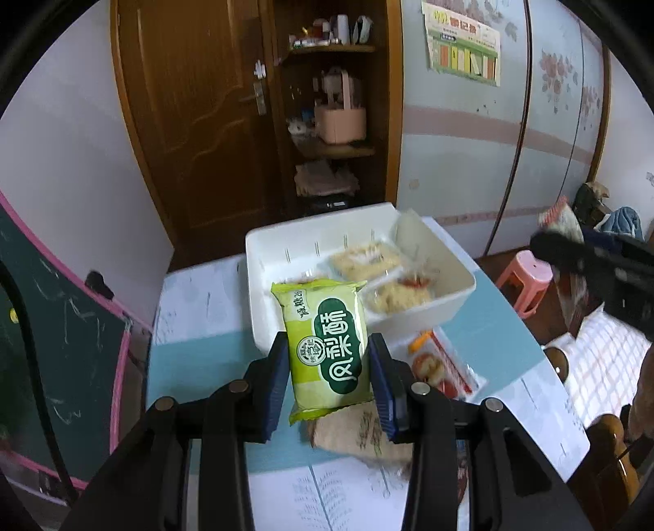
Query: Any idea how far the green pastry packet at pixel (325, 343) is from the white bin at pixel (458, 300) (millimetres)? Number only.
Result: 280
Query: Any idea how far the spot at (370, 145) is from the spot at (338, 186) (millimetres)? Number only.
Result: 302
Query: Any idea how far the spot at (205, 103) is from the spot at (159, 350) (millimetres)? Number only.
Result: 1280
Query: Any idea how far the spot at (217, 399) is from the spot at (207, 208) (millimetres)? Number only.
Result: 1613
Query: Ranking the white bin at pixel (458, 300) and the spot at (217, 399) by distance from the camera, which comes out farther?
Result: white bin at pixel (458, 300)
